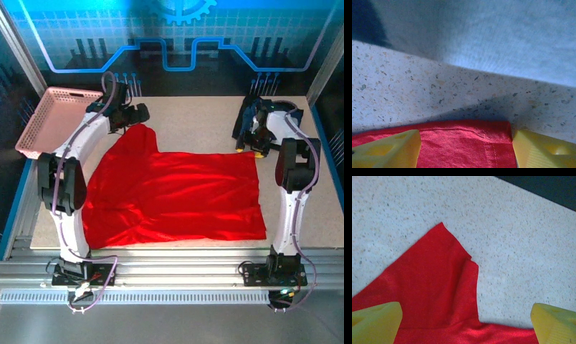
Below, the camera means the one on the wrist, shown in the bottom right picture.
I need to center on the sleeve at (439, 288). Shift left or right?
left
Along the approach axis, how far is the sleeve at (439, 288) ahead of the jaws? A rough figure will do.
approximately 11cm
